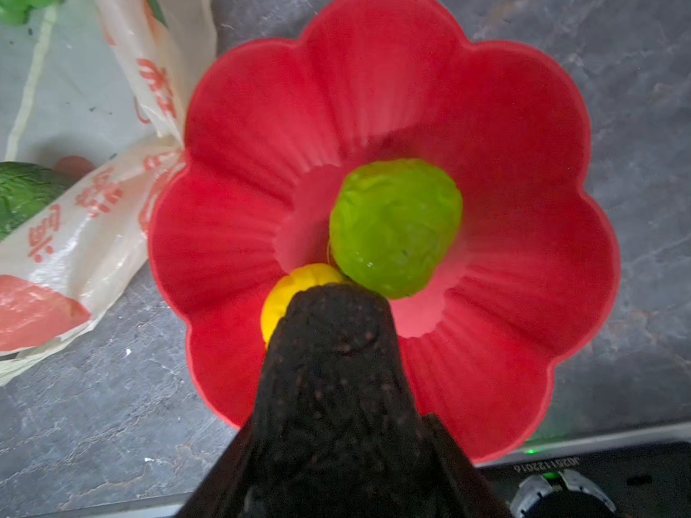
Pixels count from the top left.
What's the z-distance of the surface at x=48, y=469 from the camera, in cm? 26.8
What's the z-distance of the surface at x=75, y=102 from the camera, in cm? 22.1
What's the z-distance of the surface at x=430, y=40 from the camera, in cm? 15.1
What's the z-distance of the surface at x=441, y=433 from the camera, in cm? 7.9
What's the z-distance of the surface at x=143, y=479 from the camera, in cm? 25.6
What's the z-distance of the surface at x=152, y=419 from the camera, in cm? 24.8
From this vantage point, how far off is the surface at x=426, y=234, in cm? 13.7
